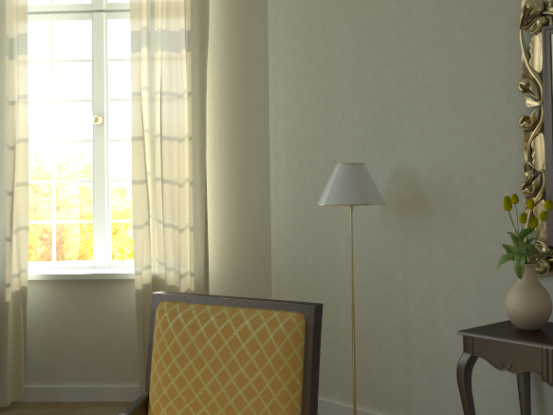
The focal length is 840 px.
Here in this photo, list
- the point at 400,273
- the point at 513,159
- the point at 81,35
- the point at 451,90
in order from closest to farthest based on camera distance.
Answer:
the point at 513,159 → the point at 451,90 → the point at 400,273 → the point at 81,35

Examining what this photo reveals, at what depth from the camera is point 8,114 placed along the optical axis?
220 inches

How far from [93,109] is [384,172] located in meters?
2.35

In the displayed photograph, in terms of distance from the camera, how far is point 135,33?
5.55m

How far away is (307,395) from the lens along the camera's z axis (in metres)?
2.53

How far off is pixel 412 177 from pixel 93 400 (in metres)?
2.72

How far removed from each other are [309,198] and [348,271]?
1.84 ft

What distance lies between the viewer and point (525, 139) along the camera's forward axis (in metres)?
4.05

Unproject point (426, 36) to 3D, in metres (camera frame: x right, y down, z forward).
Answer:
(0.83, -0.94, 4.56)

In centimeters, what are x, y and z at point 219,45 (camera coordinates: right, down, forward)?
(-39, -110, 567)

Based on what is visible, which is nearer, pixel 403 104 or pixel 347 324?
pixel 403 104

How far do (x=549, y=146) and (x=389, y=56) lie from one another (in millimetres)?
1221

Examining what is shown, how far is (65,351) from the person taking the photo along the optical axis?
19.2 feet

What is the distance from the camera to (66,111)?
6123 millimetres

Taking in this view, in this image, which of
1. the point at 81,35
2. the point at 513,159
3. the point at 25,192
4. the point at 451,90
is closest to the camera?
the point at 513,159

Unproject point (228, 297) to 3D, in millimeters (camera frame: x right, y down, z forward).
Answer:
(-155, 290, 2755)

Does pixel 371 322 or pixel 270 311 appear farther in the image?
pixel 371 322

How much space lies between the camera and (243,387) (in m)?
2.62

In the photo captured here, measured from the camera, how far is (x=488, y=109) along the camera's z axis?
4.26 meters

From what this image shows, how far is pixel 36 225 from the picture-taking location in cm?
617

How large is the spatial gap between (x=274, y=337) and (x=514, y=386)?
2.09 metres

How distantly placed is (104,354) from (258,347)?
345 centimetres
